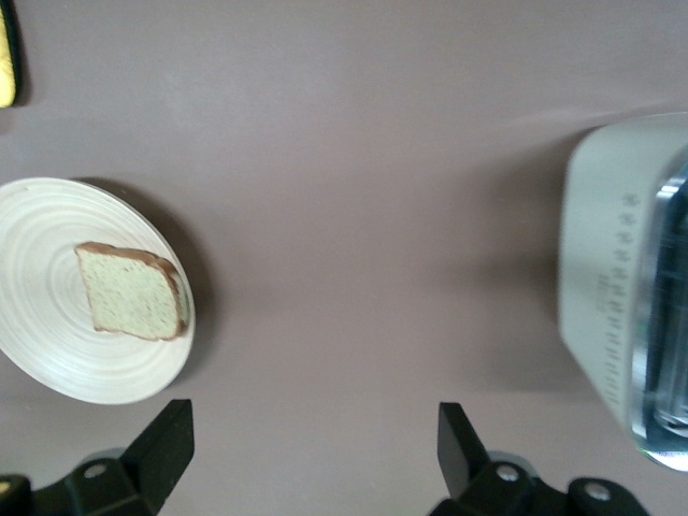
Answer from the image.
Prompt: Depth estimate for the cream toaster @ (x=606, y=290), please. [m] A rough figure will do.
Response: Close to 0.32 m.

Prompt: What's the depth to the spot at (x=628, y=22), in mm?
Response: It's about 366 mm away.

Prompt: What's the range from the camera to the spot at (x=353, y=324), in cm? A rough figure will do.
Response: Estimated at 50 cm.

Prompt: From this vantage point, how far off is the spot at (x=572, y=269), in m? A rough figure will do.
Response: About 0.39 m from the camera.

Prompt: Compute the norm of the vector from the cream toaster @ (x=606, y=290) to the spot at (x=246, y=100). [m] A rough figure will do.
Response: They're about 0.38 m apart.

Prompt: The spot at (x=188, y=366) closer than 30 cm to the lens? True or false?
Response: false

